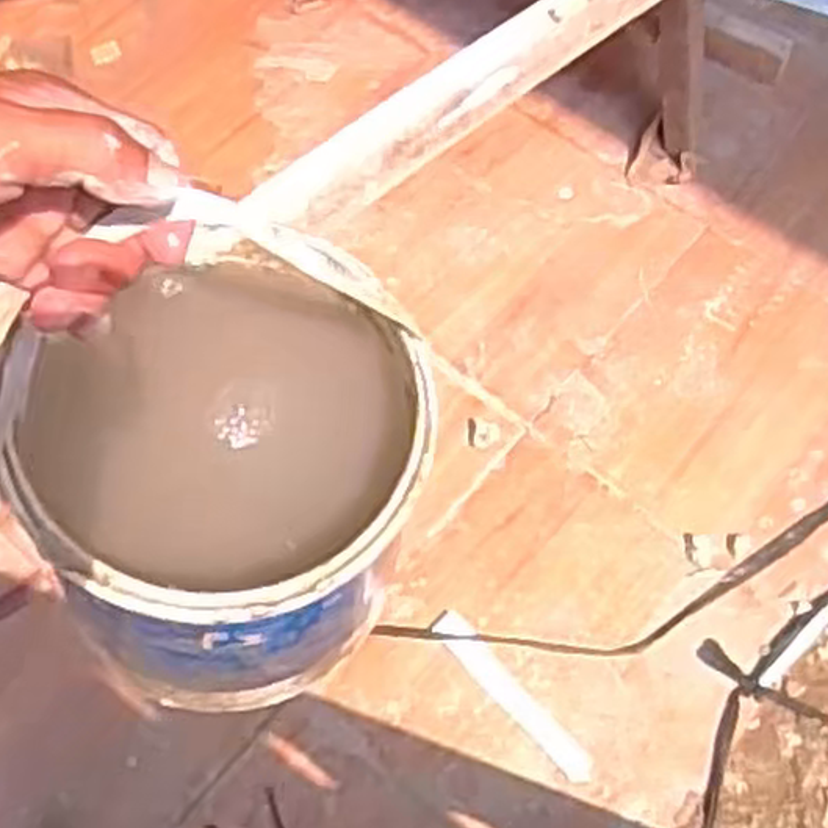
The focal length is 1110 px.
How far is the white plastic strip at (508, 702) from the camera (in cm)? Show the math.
Opposite edges: (438, 617), (589, 783)
Physical size ≈ 23.6 cm
Size in pixels = √((589 − 438)² + (783 − 617)²) = 224 px
Depth = focal length × physical size / size in pixels = 1110 × 23.6 / 224 = 116.9 cm
